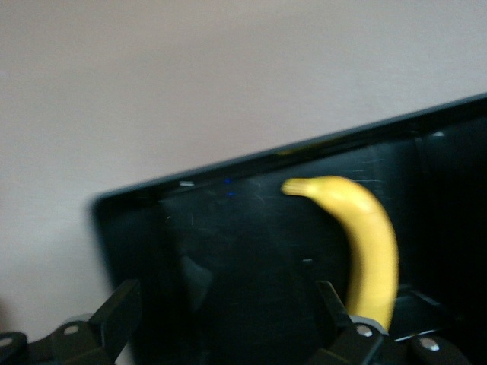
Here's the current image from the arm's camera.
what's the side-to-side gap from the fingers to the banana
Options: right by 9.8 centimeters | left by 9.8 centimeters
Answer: right by 9.8 centimeters
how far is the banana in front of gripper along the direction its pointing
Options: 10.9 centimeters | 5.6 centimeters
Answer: 10.9 centimeters
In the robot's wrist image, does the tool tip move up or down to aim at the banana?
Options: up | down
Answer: up
